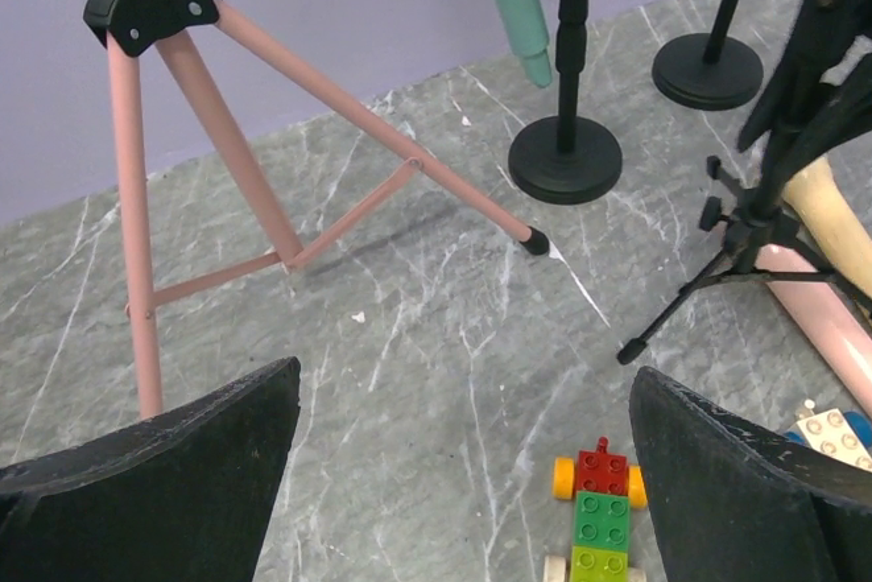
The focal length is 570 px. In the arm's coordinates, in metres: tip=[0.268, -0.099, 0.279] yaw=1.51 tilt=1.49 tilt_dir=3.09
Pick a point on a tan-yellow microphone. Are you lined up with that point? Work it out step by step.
Tan-yellow microphone: pixel (811, 195)
Spot straight below the gripper: (500, 566)
Offset right in the image: about 0.266 m
Offset up in the image: about 0.282 m
Image right, in the arm's axes = (cos(yaw), sin(yaw)) = (cos(1.51), sin(1.51)) = (0.061, 0.998)
Image up, in the arm's axes = (-sin(yaw), cos(yaw)) = (-0.998, 0.061)
Move = offset right * image right + offset up * image up = 0.266 * (0.061, 0.998) + 0.282 * (-0.998, 0.061) = (-0.265, 0.283) m
New position = tip + move = (0.268, -0.099) + (-0.265, 0.283) = (0.003, 0.184) m
Distance to move = sqrt((-0.265)^2 + 0.283^2) = 0.388 m
Lined up (within 0.02 m)? 0.388 >= 0.02, so no
